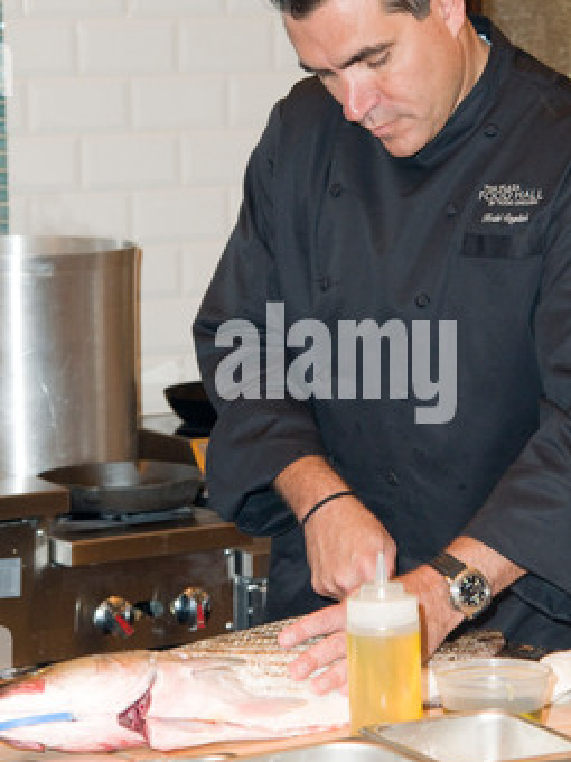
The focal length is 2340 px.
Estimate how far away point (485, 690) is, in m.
1.79
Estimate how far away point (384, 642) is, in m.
1.74
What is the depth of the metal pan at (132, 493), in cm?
271.5
